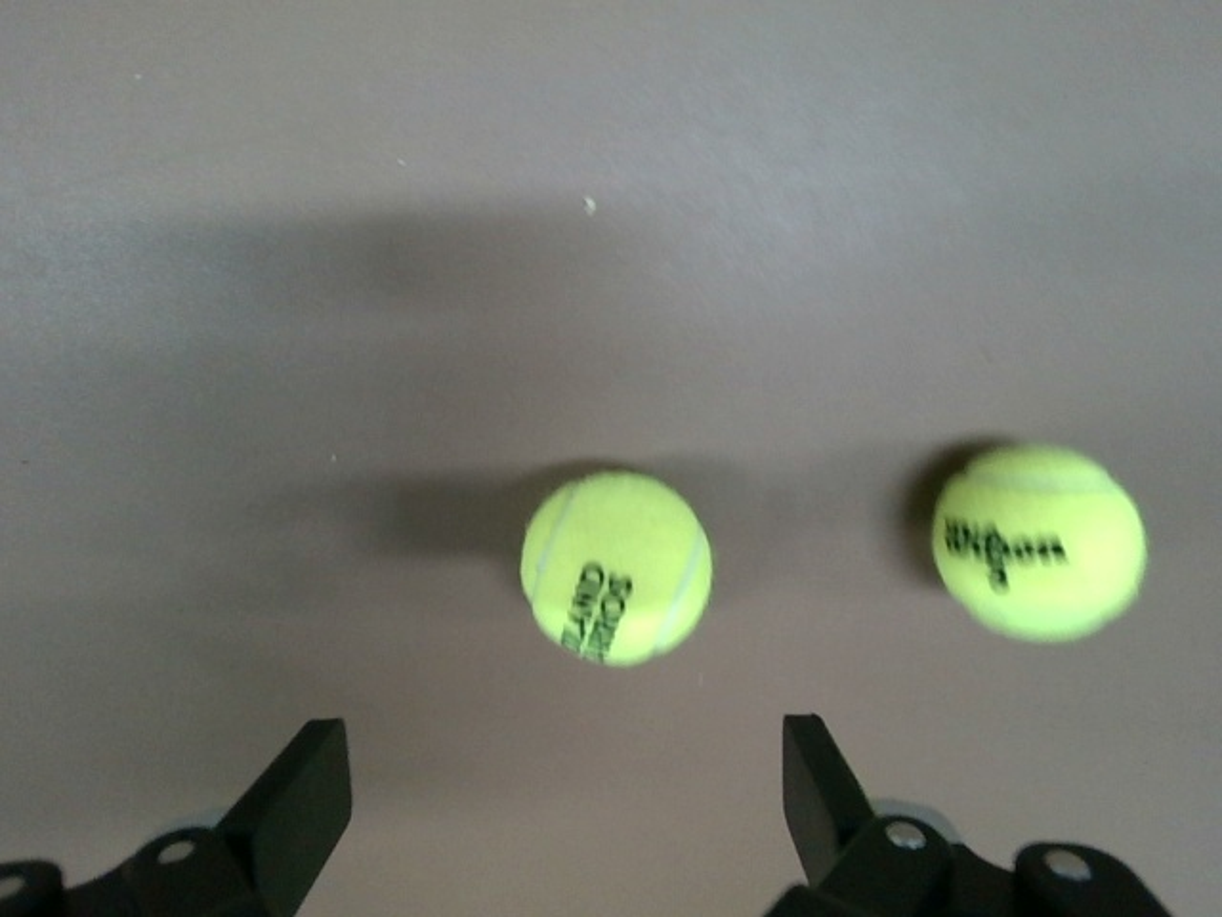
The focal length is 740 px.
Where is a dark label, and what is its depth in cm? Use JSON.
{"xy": [969, 539], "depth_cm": 25.1}
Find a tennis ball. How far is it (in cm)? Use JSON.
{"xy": [617, 554], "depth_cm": 23.5}
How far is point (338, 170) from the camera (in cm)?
25.3
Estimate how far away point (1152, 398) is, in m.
0.28
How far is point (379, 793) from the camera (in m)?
0.33
